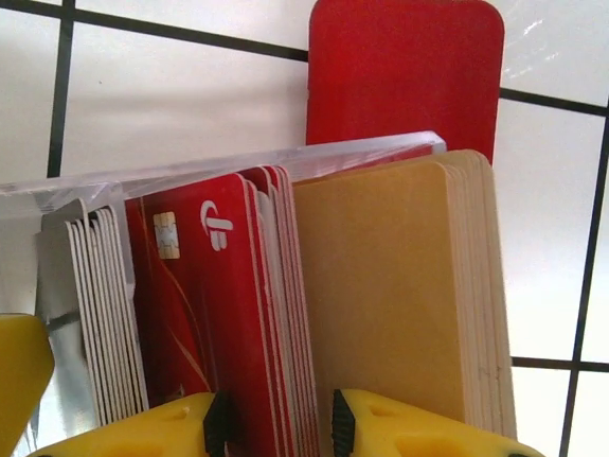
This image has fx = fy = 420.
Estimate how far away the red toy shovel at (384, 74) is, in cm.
14.2
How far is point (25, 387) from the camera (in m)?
0.094
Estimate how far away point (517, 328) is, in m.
0.161
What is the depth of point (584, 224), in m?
0.163
